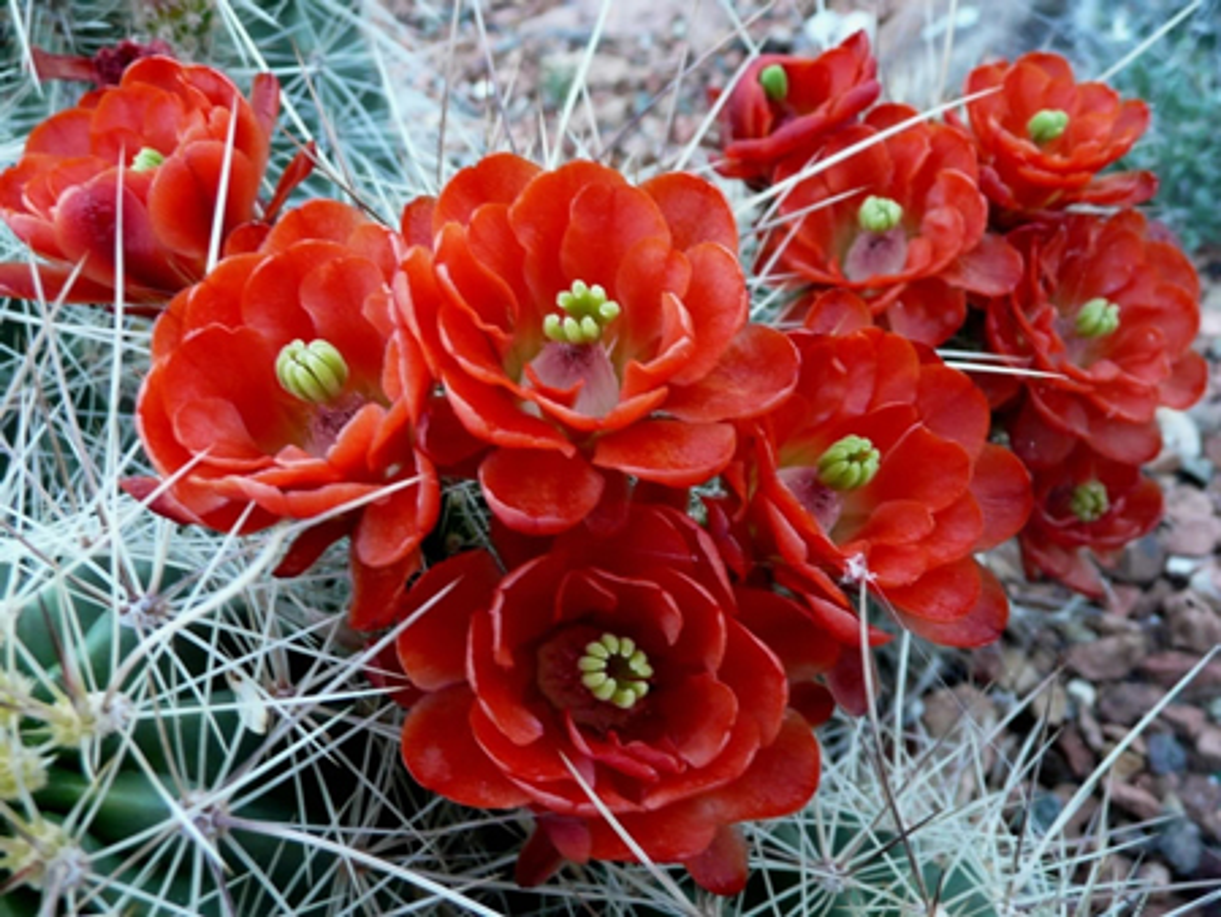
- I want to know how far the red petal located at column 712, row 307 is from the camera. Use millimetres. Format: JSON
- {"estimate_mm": 219}
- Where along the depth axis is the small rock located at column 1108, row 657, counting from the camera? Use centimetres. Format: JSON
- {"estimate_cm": 41.6}
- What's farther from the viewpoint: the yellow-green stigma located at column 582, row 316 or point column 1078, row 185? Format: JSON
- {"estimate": "point column 1078, row 185"}
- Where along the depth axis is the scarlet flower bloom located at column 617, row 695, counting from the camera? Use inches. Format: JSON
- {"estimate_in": 8.8}
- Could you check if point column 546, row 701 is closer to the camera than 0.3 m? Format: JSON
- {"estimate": true}
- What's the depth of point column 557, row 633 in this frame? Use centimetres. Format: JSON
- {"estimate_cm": 23.0}
